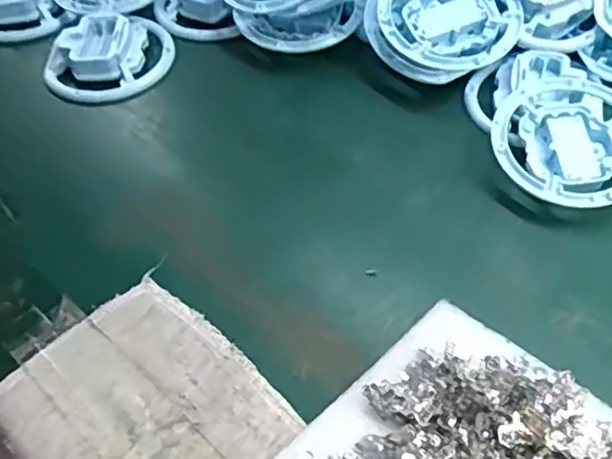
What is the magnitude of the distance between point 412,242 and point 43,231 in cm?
25.5

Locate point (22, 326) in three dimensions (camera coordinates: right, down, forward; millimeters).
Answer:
(-176, 62, 418)

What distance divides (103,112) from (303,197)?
0.193 metres

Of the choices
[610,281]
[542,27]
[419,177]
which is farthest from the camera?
[542,27]

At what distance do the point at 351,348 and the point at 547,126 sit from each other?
8.54 inches

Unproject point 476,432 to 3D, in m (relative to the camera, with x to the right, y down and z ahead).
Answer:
(0.084, 0.100, 0.304)

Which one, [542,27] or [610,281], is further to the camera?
[542,27]

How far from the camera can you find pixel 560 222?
1.384ft

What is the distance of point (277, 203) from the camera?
1.528ft

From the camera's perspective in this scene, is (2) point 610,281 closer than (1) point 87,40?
Yes

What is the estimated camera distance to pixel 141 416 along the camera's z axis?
35.0cm

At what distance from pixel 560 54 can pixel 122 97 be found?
346 millimetres

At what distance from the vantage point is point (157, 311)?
39.7 centimetres

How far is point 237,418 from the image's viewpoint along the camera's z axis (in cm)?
34.2

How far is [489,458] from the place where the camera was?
0.967ft

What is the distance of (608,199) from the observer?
403mm

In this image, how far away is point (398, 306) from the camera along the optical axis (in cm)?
38.2

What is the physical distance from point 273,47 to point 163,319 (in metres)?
0.249

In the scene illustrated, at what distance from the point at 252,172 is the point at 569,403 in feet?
0.920

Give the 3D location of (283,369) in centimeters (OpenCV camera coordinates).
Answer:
(-1.2, 8.0, 36.3)

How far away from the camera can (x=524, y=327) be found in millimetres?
362

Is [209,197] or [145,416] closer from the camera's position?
[145,416]

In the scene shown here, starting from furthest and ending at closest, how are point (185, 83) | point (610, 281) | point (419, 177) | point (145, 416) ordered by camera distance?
point (185, 83) > point (419, 177) > point (610, 281) > point (145, 416)
